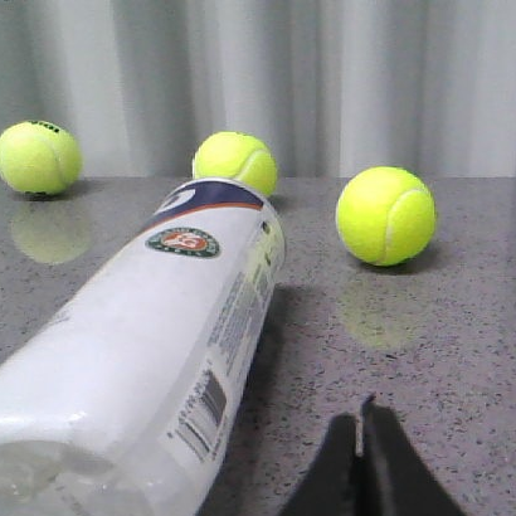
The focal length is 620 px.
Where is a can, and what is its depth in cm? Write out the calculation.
Position in the image: (144, 379)
Edge pixels: (39, 331), (230, 432)
Span in pixels = sqrt((230 - 39)^2 + (432 - 331)^2) = 216 px
Physical span ≈ 6.7 cm
Depth = focal length * physical span / span in pixels = 620 * 6.7 / 216 = 19.2 cm
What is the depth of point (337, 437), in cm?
10.1
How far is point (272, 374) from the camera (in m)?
0.299
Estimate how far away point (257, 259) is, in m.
0.283
